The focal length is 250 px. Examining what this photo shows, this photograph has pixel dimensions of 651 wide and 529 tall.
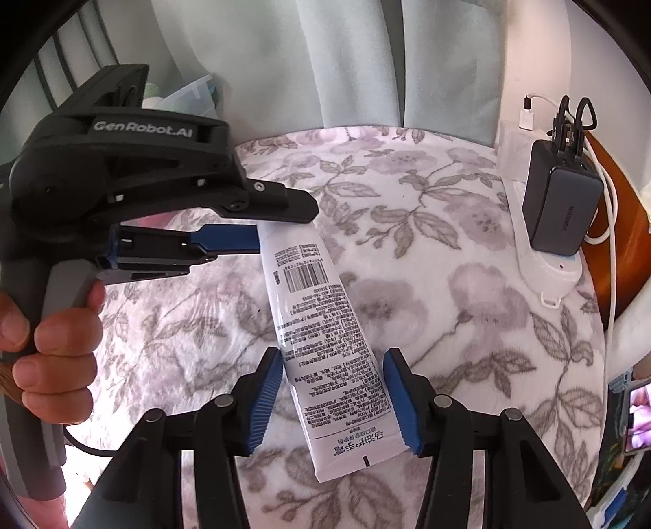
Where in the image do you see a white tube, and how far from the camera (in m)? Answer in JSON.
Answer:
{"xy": [321, 325], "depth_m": 0.114}

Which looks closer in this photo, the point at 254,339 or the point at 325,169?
the point at 254,339

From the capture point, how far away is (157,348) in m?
0.18

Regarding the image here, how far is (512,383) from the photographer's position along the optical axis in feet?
0.35

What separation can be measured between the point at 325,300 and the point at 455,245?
0.376 feet

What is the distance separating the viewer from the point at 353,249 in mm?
189

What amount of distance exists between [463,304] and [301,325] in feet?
0.34

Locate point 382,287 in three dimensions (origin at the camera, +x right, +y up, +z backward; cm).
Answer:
(3.6, -0.4, -16.3)

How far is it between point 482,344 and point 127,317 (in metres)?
0.34

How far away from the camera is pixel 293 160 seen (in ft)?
0.92

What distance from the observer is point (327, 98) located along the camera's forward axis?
20.2 centimetres

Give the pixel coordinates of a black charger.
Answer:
(561, 211)

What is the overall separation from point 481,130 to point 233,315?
294 millimetres

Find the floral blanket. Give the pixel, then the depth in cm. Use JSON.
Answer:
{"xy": [407, 228], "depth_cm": 18.7}

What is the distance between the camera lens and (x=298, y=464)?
0.11m

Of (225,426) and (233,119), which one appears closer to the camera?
(225,426)

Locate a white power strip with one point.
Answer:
(545,268)

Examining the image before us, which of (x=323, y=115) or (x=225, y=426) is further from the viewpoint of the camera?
(x=323, y=115)

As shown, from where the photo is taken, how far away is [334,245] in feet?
0.64

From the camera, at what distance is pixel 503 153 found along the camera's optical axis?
186mm

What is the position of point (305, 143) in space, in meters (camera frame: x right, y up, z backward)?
(-0.029, 0.173, -0.274)

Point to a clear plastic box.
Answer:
(191, 97)
